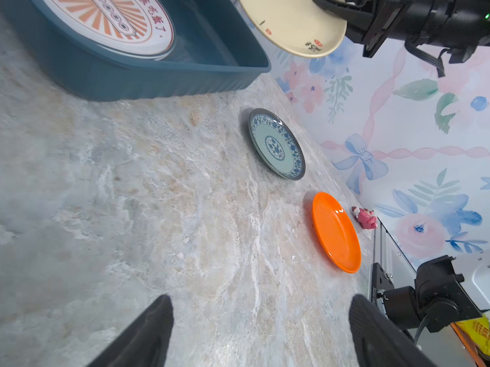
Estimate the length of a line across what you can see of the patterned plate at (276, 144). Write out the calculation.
Actual size ≈ 14.9 cm
Edges: (253, 110), (299, 178)
Apparent size = sqrt((299 - 253)^2 + (178 - 110)^2) = 82 px
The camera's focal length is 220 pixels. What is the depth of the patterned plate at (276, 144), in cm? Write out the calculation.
Distance = focal length * actual size / apparent size = 220 * 14.9 / 82 = 40.0 cm
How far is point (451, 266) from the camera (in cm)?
35.8
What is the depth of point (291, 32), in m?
0.261
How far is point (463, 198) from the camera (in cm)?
57.2
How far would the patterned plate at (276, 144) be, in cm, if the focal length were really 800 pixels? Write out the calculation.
Distance = focal length * actual size / apparent size = 800 * 14.9 / 82 = 145.4 cm
